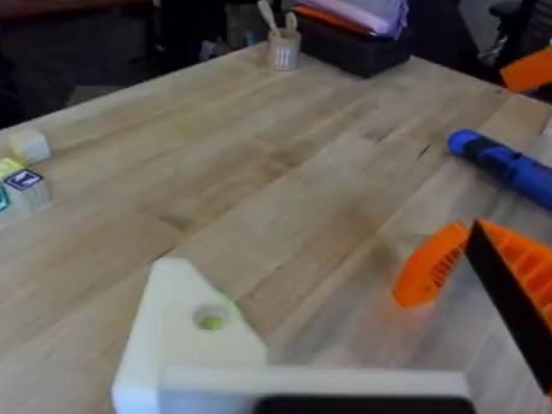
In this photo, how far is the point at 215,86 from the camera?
70.9 cm

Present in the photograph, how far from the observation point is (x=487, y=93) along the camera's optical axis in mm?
811

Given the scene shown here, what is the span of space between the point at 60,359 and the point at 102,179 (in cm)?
22.8

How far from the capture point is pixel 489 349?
38.4cm

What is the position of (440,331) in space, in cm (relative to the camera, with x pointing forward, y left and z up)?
(39.3, -14.6, -11.1)

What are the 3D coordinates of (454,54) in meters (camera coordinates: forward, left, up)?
(1.521, -0.609, 0.518)

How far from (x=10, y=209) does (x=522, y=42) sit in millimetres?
1730

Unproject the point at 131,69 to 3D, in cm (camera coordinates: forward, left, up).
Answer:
(254.2, 84.0, 79.7)

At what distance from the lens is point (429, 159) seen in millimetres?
614

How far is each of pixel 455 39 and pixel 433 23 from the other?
141 mm

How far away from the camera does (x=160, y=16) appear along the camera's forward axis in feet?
8.418

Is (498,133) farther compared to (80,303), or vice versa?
(498,133)

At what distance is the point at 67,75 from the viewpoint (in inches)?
94.78

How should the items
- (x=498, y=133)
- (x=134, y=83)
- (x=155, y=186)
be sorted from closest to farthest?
(x=155, y=186) → (x=498, y=133) → (x=134, y=83)

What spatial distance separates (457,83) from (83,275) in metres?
0.731

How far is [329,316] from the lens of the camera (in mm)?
390

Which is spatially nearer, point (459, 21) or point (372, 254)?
point (372, 254)

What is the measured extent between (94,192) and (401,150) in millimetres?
408

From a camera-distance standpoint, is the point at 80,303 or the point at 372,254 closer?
the point at 80,303

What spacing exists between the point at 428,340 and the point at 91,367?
277mm

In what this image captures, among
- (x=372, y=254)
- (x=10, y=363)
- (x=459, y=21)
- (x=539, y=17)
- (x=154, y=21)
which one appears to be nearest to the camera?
(x=10, y=363)

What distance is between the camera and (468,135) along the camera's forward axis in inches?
24.10

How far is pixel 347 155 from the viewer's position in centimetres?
59.7
